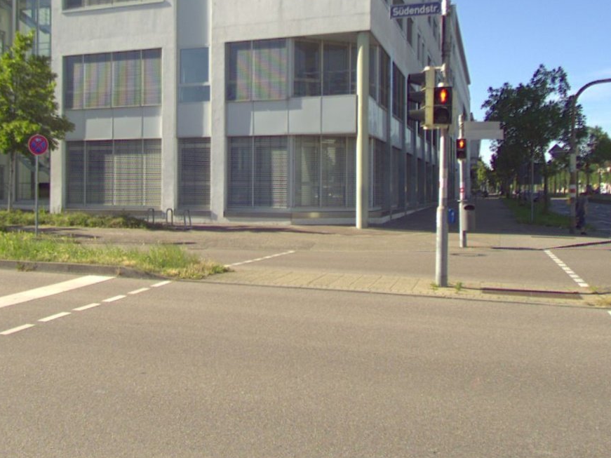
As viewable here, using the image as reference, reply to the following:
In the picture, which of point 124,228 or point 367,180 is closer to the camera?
point 124,228

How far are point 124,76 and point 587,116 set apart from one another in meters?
22.0

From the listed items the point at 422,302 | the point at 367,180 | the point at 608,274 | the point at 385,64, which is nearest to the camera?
the point at 422,302

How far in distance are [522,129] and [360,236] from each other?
1606 centimetres

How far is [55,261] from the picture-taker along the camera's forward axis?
11583 mm

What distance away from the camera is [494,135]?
19.8 m

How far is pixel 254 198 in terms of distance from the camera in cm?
2630

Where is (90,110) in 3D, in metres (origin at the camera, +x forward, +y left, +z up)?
(27.57, 8.78, 4.71)

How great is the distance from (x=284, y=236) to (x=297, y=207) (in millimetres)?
4057

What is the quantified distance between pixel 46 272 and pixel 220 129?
15572 millimetres

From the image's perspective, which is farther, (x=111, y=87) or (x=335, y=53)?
(x=335, y=53)

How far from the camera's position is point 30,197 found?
39.2 m

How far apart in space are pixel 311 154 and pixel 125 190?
7723mm

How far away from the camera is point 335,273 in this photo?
12651 millimetres

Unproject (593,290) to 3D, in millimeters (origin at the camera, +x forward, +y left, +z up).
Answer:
(10854, -4046, -826)

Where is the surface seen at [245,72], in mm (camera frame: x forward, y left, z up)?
(26115, 2255, 5719)

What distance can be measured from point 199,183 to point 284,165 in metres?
3.38

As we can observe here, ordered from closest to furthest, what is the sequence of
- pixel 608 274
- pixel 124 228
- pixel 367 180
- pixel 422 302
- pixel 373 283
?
pixel 422 302 → pixel 373 283 → pixel 608 274 → pixel 124 228 → pixel 367 180

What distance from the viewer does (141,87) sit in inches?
1062

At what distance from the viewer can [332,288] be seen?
10360 mm

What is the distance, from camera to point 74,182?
28094mm

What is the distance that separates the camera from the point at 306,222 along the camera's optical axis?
25986 mm

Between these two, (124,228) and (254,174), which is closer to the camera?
(124,228)
